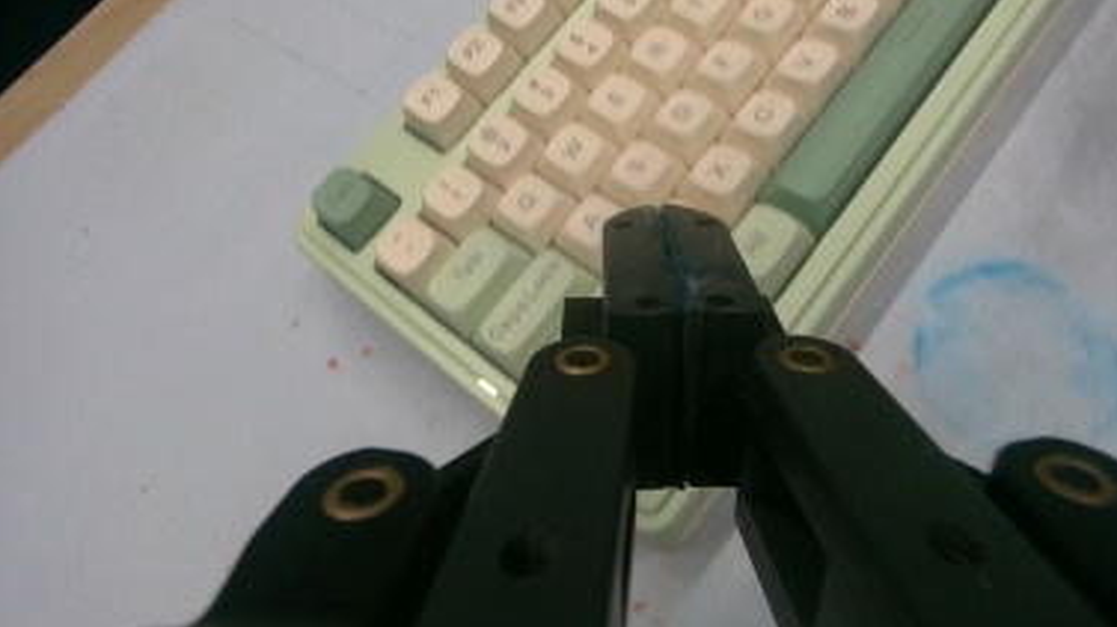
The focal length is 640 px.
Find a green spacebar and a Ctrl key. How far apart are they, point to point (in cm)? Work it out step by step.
Green spacebar: pixel (845, 144), depth ≈ 15.6 cm
Ctrl key: pixel (355, 203), depth ≈ 17.6 cm
Gap in the image plane ≈ 12.9 cm
Depth gap = 17.6 - 15.6 = 2.0 cm
Distance = √(gap in the image plane² + depth gap²) = √(12.9² + 2.0²) = 13.1 cm
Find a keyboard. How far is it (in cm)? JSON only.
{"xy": [753, 84], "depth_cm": 17.1}
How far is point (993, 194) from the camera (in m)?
0.17
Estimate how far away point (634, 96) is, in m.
0.17
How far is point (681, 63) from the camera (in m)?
0.18
